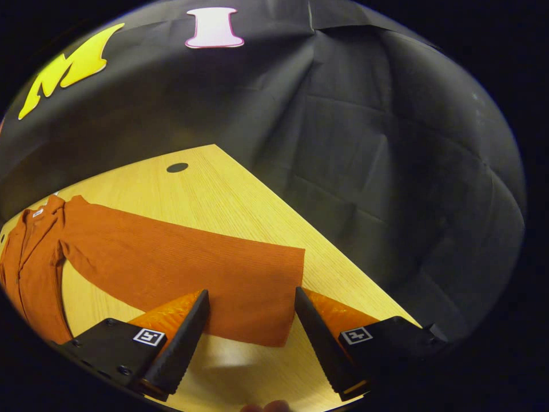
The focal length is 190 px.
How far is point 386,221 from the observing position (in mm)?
559

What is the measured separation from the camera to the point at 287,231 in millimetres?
225

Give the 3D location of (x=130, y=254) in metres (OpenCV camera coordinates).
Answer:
(-0.171, 0.066, 0.163)

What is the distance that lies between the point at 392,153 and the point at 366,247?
40.6 cm

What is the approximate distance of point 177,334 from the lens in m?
0.063

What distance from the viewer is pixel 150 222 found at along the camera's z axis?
215 millimetres

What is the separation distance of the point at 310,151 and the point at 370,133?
0.817 ft

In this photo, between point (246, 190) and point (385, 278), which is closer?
point (246, 190)

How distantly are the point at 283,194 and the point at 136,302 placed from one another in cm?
75.4

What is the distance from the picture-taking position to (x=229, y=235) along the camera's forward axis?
0.693 ft

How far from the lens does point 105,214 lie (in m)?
0.216

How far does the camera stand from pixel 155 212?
233mm

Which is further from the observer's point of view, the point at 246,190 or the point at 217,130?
the point at 217,130

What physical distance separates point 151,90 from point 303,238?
53.0 cm

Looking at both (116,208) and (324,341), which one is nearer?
(324,341)

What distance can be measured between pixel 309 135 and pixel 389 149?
0.305 metres

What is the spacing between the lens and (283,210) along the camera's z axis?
0.855 feet

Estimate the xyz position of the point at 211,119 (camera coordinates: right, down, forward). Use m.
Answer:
(-0.185, -0.304, 0.481)

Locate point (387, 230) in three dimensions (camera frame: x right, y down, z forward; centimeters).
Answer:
(41.0, 9.6, 56.6)

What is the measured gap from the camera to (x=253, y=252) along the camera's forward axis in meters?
0.193

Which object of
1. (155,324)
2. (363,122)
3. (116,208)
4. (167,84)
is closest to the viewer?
(155,324)

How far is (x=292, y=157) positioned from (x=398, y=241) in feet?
1.816

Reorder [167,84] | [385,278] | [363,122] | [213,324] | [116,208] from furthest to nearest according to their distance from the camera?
[385,278] > [363,122] > [167,84] > [116,208] > [213,324]
